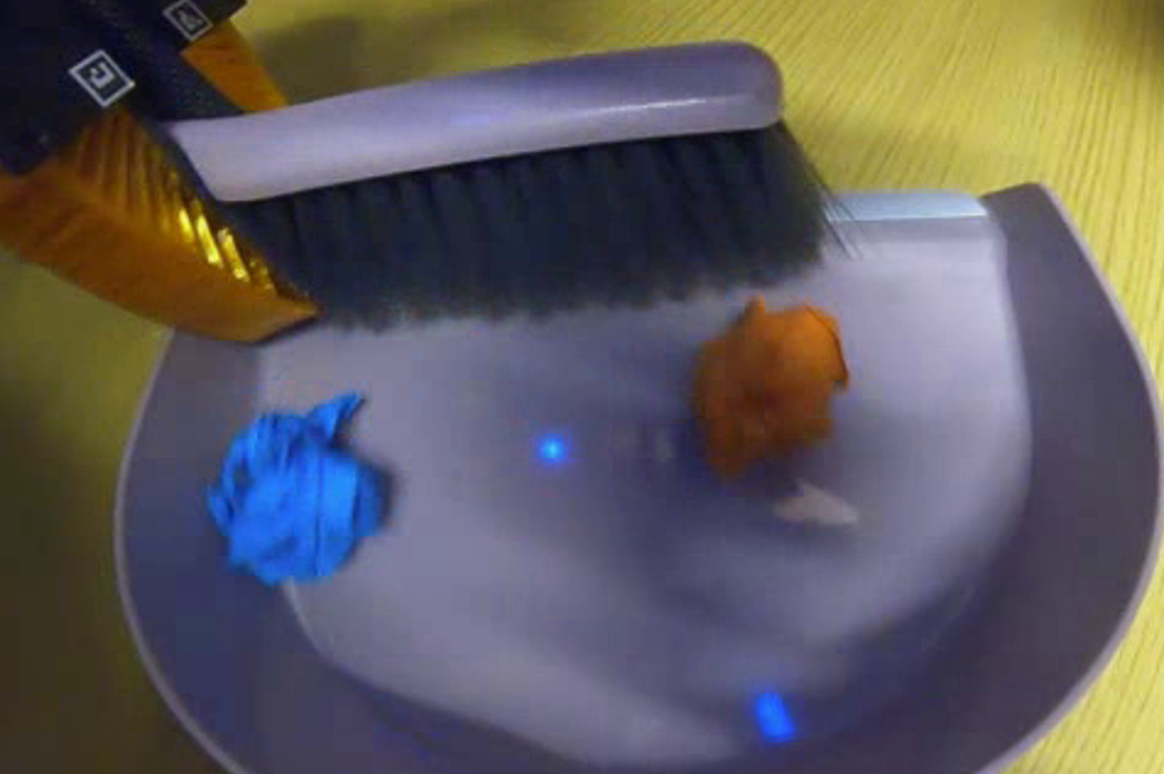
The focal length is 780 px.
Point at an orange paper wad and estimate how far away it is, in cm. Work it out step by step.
Pixel: (768, 380)
Endpoints: (691, 399), (847, 365)
Span in pixels = √((847 − 691)² + (399 − 365)²) = 160 px
Physical span ≈ 3.3 cm
Depth = focal length × physical span / span in pixels = 780 × 3.3 / 160 = 16.1 cm
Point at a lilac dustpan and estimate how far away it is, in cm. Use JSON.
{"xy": [633, 576], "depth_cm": 15.4}
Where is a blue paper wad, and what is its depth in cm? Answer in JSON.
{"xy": [295, 491], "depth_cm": 16.0}
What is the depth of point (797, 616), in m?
0.147
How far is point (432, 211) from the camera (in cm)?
14.5
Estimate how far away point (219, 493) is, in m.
0.161
